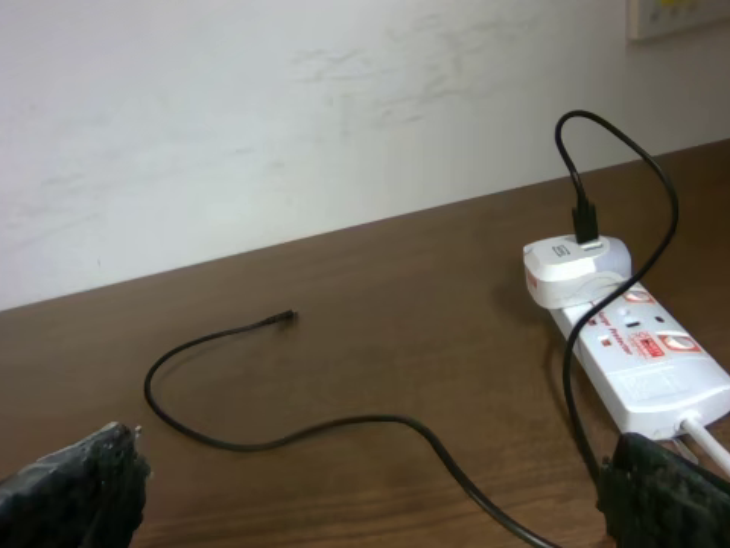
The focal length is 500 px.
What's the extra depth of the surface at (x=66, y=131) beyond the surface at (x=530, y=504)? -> 12.1 in
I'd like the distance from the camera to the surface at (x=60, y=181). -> 23.4 in
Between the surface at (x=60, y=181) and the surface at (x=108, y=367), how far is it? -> 10.1 in
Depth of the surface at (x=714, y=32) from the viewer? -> 21.0 in
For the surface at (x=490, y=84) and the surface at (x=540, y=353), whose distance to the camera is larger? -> the surface at (x=490, y=84)
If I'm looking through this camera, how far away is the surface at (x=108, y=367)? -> 19.0 in
